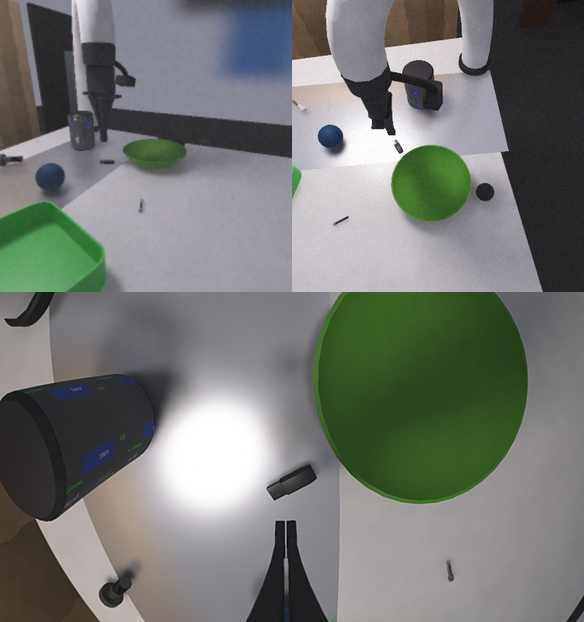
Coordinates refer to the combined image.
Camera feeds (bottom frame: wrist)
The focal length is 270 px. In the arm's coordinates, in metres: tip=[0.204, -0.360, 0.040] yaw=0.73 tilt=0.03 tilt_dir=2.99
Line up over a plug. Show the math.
Plug: pixel (292, 482)
Spot straight below the gripper: (287, 490)
Gap right in the picture ≈ 0.005 m
Gap up in the picture ≈ 0.007 m
Picture right, in the arm's axes = (cos(yaw), sin(yaw)) = (cos(0.73), sin(0.73)) = (0.745, 0.667)
Picture up, in the arm's axes = (-sin(yaw), cos(yaw)) = (-0.667, 0.745)
Move = gap right × picture right + gap up × picture up = 0.005 × (0.745, 0.667) + 0.007 × (-0.667, 0.745) = (-0.001, 0.009) m
Goal = tip + move = (0.204, -0.360) + (-0.001, 0.009) = (0.203, -0.351) m
Distance to move = √((-0.001)² + 0.009²) = 0.009 m
Already lined up (within 0.02 m)? 0.009 < 0.02, so yes
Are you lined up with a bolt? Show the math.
Bolt: pixel (450, 572)
Spot straight below the gripper: (287, 490)
Gap right in the picture ≈ 0.180 m
Gap up in the picture ≈ -0.108 m
Picture right, in the arm's axes = (cos(yaw), sin(yaw)) = (cos(0.73), sin(0.73)) = (0.745, 0.667)
Picture up, in the arm's axes = (-sin(yaw), cos(yaw)) = (-0.667, 0.745)
Move = gap right × picture right + gap up × picture up = 0.180 × (0.745, 0.667) + (-0.108) × (-0.667, 0.745) = (0.206, 0.040) m
Goal = tip + move = (0.204, -0.360) + (0.206, 0.040) = (0.410, -0.320) m
Distance to move = √(0.206² + 0.040²) = 0.210 m
Lined up (within 0.02 m)? 0.210 ≥ 0.02, so no
